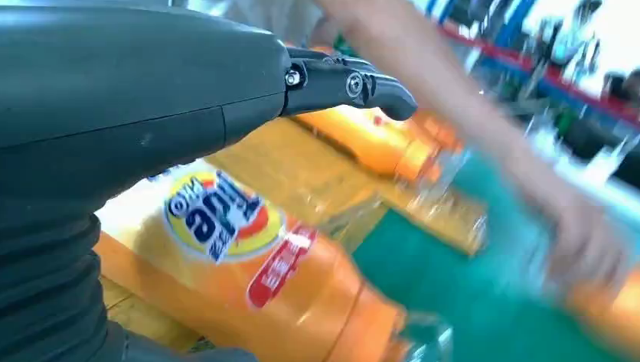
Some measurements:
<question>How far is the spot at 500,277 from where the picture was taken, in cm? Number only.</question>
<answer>33.5</answer>
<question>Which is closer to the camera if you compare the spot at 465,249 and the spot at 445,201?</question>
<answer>spot at 465,249</answer>
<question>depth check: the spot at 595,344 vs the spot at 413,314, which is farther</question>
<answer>spot at 595,344</answer>
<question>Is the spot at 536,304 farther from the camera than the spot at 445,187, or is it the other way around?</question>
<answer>spot at 445,187</answer>
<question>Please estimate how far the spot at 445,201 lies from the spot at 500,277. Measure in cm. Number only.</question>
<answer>12.3</answer>
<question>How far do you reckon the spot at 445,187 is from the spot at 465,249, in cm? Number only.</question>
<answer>12.9</answer>
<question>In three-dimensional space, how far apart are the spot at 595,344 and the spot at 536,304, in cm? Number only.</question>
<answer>5.6</answer>
